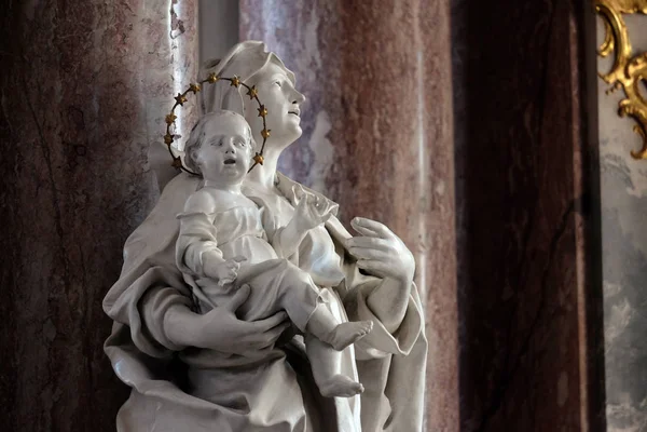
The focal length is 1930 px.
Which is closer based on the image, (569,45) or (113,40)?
(113,40)

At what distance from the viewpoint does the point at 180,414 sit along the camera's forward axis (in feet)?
15.4

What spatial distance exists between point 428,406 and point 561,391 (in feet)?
1.78

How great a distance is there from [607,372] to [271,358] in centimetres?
302

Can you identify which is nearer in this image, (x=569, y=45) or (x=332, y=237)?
(x=332, y=237)

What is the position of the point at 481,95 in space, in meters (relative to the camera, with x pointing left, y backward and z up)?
(-0.66, -8.00, 0.50)

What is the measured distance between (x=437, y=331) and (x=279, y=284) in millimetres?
3037

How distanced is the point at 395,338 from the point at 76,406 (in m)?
1.01

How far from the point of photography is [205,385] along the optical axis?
4.83 meters

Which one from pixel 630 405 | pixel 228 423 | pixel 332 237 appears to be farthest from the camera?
pixel 630 405

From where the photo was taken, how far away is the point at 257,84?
5.37 meters

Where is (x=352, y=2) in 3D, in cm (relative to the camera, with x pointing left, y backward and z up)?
(-11, -726, 80)

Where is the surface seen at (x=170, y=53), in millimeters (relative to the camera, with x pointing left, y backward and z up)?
(474, -5990, 504)

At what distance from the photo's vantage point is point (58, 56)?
575 centimetres

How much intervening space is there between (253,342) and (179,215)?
40 centimetres

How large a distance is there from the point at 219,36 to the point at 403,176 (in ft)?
4.14

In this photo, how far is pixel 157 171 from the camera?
5339mm

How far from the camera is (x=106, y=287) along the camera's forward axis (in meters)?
5.62

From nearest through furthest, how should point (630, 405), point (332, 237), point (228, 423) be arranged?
point (228, 423) < point (332, 237) < point (630, 405)

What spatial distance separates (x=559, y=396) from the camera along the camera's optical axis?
756 centimetres

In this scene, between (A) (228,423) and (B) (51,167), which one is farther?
(B) (51,167)

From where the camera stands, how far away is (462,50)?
798 cm

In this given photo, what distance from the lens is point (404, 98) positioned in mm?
7411
